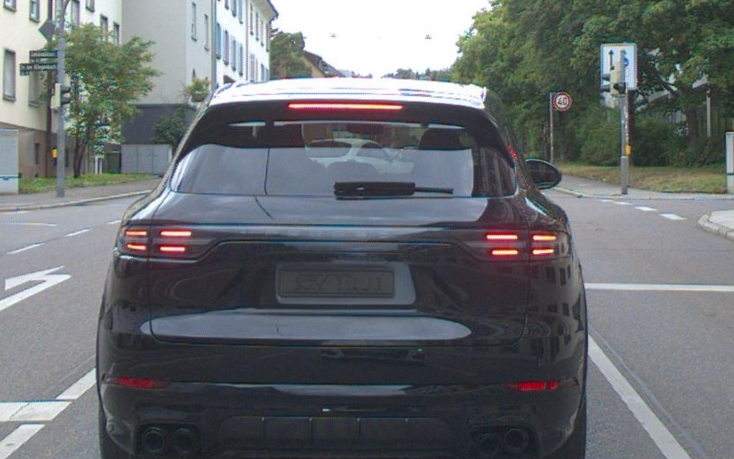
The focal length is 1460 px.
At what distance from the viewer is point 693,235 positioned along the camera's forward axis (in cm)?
2018

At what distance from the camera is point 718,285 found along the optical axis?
549 inches

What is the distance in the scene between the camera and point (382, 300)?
17.5ft

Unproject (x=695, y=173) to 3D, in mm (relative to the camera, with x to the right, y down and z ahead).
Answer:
(9774, -1584, 42926)

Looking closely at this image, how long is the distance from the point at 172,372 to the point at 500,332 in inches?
47.4

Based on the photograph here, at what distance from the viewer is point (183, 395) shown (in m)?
5.46

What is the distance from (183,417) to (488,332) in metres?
1.16

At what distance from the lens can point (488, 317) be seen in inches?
209

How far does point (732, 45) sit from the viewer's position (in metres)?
39.3

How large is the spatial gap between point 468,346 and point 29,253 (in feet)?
46.2

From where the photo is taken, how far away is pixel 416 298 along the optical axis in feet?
17.4

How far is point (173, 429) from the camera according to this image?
540 cm

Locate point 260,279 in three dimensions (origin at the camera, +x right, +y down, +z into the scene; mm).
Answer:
(-386, 172, 5398)

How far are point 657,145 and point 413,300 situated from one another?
5641 centimetres

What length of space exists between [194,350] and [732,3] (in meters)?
40.3

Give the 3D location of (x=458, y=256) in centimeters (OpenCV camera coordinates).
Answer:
(34, 9, 536)

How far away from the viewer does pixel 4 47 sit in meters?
48.5
